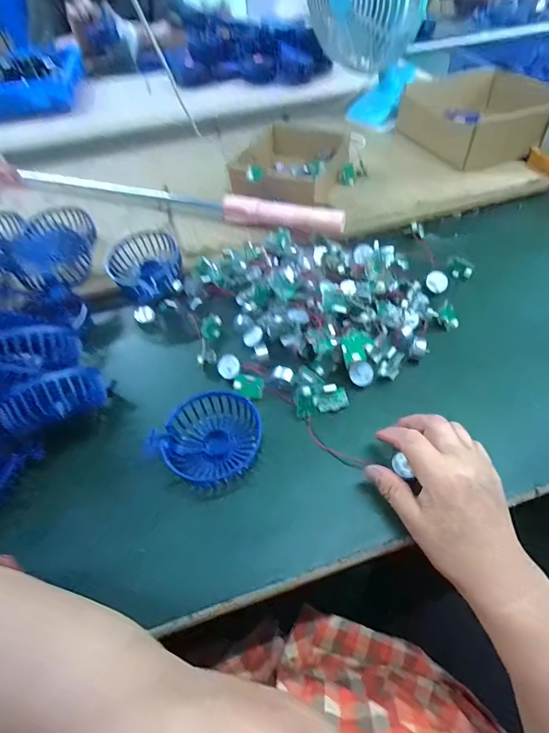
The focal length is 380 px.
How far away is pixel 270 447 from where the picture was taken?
36.0 centimetres

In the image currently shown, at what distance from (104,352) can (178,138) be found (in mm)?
502

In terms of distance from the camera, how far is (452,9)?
126.3cm

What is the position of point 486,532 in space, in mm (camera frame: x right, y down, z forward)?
(147, 115, 266)

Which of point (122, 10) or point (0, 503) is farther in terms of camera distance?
point (122, 10)

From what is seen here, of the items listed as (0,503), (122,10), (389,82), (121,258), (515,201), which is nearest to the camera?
(0,503)

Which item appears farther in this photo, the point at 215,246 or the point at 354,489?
the point at 215,246

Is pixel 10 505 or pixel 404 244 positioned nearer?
pixel 10 505

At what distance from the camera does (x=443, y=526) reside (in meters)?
0.27

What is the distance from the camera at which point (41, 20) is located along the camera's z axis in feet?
4.05

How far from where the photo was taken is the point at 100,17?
1103 millimetres

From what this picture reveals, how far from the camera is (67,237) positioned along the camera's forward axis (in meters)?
0.51

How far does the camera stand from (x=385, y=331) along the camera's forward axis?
1.365 ft

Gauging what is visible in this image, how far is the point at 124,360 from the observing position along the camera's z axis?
1.475 feet

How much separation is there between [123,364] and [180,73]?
0.88 meters

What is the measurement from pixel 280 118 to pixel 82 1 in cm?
82.2

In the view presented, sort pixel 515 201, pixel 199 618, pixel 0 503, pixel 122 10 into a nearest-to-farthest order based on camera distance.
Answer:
pixel 199 618
pixel 0 503
pixel 515 201
pixel 122 10

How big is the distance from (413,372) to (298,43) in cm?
91.2

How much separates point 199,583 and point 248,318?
273mm

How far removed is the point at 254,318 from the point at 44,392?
0.742ft

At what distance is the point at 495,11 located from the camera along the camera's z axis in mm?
1222

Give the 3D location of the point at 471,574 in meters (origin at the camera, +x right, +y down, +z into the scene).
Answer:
(0.138, 0.145, 0.267)

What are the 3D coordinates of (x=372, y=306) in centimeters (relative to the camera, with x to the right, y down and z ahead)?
(10.3, -6.3, 40.2)
